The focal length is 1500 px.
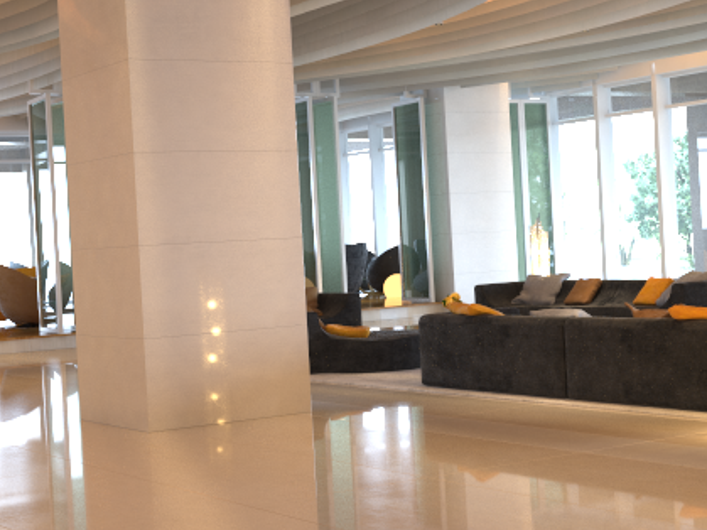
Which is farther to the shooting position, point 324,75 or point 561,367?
point 324,75

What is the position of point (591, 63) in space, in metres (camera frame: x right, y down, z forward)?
(3.40, -2.88, 21.16)

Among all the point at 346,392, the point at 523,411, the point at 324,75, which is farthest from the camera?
the point at 324,75

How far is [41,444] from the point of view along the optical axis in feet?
32.2

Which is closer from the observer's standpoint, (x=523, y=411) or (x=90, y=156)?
(x=523, y=411)

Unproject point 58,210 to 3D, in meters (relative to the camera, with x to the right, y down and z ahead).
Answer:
(-4.08, -0.76, 21.02)

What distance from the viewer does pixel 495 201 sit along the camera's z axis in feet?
77.1

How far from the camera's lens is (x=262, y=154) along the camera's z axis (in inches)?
417

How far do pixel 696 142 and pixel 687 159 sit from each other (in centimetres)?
31

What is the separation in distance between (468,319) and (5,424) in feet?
11.5

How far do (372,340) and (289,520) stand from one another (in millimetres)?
6949

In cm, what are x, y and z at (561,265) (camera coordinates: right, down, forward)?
(349, 1, 2495)

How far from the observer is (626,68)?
2299 cm

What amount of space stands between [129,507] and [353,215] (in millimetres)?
23649

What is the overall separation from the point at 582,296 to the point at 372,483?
10485 mm

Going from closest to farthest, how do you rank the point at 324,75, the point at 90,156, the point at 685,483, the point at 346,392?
the point at 685,483
the point at 90,156
the point at 346,392
the point at 324,75

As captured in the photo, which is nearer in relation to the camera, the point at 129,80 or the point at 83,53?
the point at 129,80

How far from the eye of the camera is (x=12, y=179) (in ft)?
90.1

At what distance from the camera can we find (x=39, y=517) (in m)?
7.06

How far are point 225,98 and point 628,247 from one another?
14.1 meters

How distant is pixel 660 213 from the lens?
22.5 m

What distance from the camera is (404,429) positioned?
9438 millimetres

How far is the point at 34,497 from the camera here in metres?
7.67
